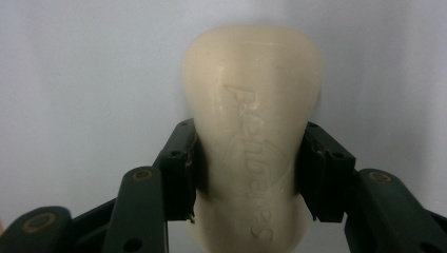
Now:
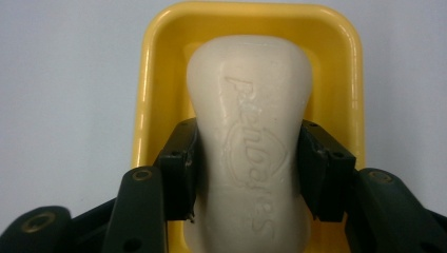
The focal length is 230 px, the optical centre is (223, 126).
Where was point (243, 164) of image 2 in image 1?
moved
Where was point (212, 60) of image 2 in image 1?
moved
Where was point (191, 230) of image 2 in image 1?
moved
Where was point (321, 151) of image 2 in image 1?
on the gripper
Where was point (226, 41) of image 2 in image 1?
moved
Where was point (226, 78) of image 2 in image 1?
moved
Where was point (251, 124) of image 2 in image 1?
moved
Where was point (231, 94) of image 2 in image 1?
moved
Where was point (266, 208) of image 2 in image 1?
moved
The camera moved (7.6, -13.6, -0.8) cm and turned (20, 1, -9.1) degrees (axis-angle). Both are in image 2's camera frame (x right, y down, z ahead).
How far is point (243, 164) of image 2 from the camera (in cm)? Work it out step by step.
In image 1: it moved, so can't triangulate
Depth ≈ 7.1 cm
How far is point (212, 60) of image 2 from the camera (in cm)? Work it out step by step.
In image 1: it moved, so can't triangulate
Depth ≈ 7.5 cm
